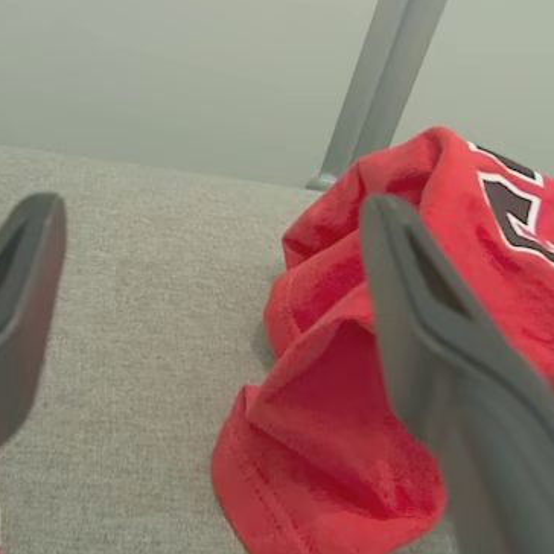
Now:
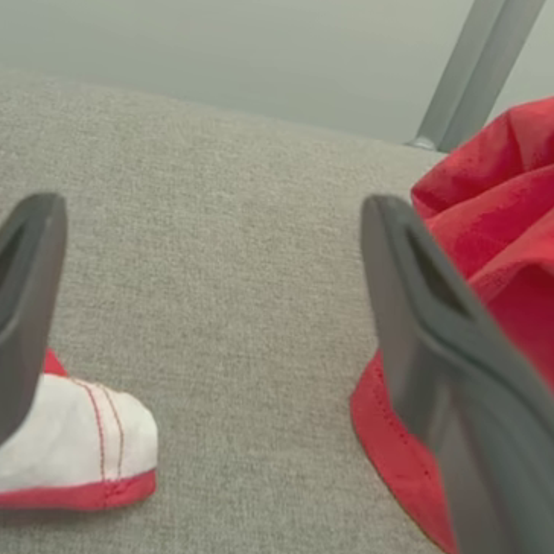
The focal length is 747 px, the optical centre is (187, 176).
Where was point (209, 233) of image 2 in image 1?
[80, 295]
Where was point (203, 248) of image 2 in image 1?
[73, 311]
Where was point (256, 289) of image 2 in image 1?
[124, 350]
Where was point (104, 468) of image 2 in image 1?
out of view
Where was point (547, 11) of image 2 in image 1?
[432, 48]
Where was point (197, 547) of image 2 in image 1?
out of view
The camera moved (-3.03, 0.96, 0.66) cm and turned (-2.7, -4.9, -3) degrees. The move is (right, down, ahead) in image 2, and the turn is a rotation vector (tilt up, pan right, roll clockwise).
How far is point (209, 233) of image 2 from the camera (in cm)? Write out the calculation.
Match in image 1: (80, 295)
Lens distortion: small
Corrected for the turn = (80, 295) rotated by (2.7, 4.9, 3) degrees = (140, 254)
Disparity in x = 140 - 209 = -69 px
Pixels from centre = 140 - 187 = -47 px
Depth = (focal length · move right - pixels from centre · move ahead) / disparity = (747 · (-3.03) - (-47) · 0.66) / (-69) = (-2263.41 - (-31.02)) / (-69) = -2232.39 / (-69) = 32.4 cm
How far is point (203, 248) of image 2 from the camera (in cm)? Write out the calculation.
Match in image 1: (73, 311)
Lens distortion: small
Corrected for the turn = (73, 311) rotated by (2.7, 4.9, 3) degrees = (132, 269)
Disparity in x = 132 - 203 = -71 px
Pixels from centre = 132 - 187 = -55 px
Depth = (focal length · move right - pixels from centre · move ahead) / disparity = (747 · (-3.03) - (-55) · 0.66) / (-71) = (-2263.41 - (-36.3)) / (-71) = -2227.11 / (-71) = 31.4 cm
